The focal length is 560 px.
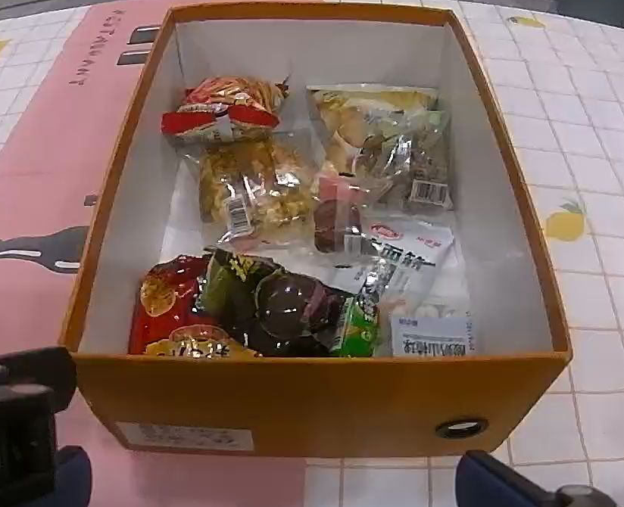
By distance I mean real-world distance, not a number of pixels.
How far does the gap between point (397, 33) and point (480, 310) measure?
0.218 metres

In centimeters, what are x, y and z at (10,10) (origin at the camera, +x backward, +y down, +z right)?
(-153.8, -81.9, -95.3)

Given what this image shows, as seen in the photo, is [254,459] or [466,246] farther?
[466,246]

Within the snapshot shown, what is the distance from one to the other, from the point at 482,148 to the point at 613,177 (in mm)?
187

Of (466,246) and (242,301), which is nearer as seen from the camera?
(242,301)

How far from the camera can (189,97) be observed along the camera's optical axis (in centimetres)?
38.7

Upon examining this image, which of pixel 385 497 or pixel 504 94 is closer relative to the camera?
pixel 385 497

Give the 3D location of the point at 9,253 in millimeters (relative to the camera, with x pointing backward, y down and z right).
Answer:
(-382, -5, -225)

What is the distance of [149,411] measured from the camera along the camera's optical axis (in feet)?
0.806

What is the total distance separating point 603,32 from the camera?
2.011 feet

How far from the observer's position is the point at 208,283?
29.0 centimetres

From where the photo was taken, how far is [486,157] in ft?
1.065

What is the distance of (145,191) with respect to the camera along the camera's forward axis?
0.333 m

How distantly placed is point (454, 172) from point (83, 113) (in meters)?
0.332

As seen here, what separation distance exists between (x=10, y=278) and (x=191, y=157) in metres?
0.161

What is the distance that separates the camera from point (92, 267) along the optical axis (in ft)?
0.800

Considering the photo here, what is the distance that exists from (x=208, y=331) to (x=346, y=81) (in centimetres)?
23.5

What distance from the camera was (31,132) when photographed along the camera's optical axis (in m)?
0.474

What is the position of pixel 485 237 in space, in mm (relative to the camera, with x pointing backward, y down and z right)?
(-327, -11, 103)

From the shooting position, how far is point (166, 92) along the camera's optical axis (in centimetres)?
37.4

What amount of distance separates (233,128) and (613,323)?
0.958 feet

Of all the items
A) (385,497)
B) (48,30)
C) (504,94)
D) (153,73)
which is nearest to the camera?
(385,497)

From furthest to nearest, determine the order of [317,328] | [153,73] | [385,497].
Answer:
1. [153,73]
2. [317,328]
3. [385,497]
